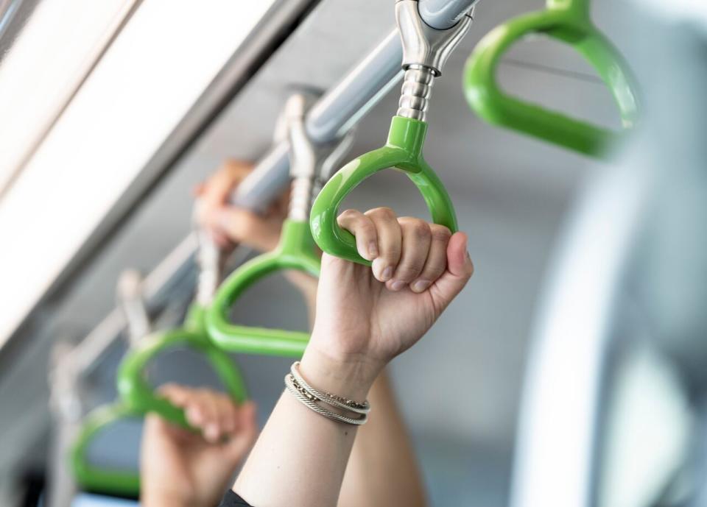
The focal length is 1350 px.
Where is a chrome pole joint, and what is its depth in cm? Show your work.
Position in the image: (308, 158)
Endpoints: (303, 95), (308, 218)
Size in pixels = sqrt((308 - 303)^2 + (218 - 95)^2) = 123 px
Physical size ≈ 10.6 cm
Distance from the camera = focal length * physical size / size in pixels = 1350 * 10.6 / 123 = 116.3 cm
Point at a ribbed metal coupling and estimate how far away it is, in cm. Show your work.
Position in the image: (208, 268)
Endpoints: (207, 305), (208, 232)
Size in pixels = sqrt((208 - 207)^2 + (305 - 232)^2) = 73 px
Physical size ≈ 7.4 cm
Distance from the camera = focal length * physical size / size in pixels = 1350 * 7.4 / 73 = 136.8 cm
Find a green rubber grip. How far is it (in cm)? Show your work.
Position in the image: (368, 166)
Endpoints: (312, 235), (426, 134)
Size in pixels = sqrt((426 - 312)^2 + (235 - 134)^2) = 152 px
Physical size ≈ 10.0 cm
Distance from the camera = focal length * physical size / size in pixels = 1350 * 10.0 / 152 = 88.8 cm
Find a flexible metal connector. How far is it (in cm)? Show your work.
Position in the image: (416, 93)
Endpoints: (410, 117), (421, 65)
Size in pixels = sqrt((421 - 410)^2 + (117 - 65)^2) = 53 px
Physical size ≈ 3.5 cm
Distance from the camera = focal length * physical size / size in pixels = 1350 * 3.5 / 53 = 89.2 cm
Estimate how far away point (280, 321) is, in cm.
184.6
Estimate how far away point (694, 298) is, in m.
1.067
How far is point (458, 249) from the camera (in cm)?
92.0
